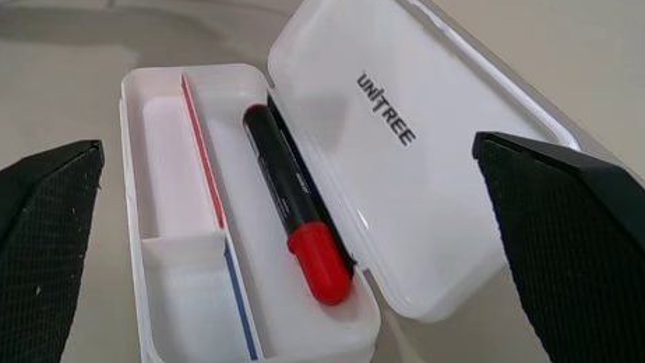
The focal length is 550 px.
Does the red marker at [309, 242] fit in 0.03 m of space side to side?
yes
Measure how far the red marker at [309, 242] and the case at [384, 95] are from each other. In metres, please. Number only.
0.075
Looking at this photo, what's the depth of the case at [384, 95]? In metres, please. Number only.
0.251
